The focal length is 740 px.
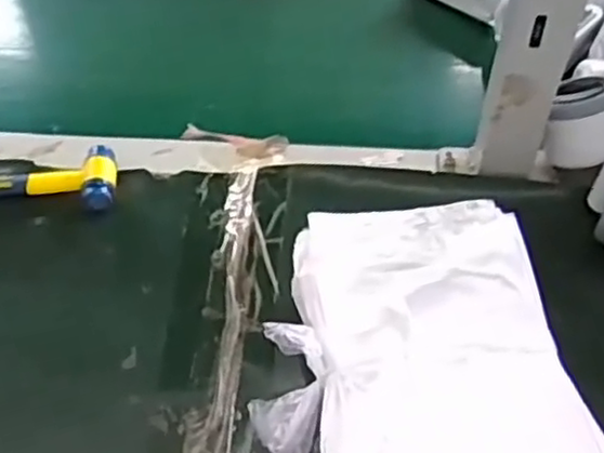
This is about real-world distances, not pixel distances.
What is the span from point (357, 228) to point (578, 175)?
20.8cm

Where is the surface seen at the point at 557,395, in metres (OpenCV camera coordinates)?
(0.151, 0.100, 0.437)

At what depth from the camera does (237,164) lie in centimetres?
62.4

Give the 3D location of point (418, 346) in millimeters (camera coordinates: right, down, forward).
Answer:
(69, 72, 439)

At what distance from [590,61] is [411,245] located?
26.4 cm

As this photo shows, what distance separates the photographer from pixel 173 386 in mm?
493

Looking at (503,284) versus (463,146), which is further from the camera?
(463,146)

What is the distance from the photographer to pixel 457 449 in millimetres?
402

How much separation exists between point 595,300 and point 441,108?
0.22 meters

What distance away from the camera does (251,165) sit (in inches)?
24.46

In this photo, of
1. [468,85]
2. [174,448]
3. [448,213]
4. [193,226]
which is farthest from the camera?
[468,85]

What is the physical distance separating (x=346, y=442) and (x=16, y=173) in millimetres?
359

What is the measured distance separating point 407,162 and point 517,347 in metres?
0.22

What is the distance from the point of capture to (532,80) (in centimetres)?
52.6

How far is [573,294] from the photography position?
0.54 metres

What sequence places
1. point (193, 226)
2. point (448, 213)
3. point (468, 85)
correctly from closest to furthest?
point (448, 213)
point (193, 226)
point (468, 85)

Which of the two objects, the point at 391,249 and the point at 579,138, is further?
the point at 579,138

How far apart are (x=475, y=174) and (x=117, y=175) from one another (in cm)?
28.6

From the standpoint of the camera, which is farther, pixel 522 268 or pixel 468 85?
pixel 468 85

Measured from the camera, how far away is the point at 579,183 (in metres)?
0.59

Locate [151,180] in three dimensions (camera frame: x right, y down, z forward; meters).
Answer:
(-0.123, -0.037, 0.607)

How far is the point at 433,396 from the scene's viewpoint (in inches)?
16.53

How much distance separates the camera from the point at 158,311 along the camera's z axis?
532 millimetres
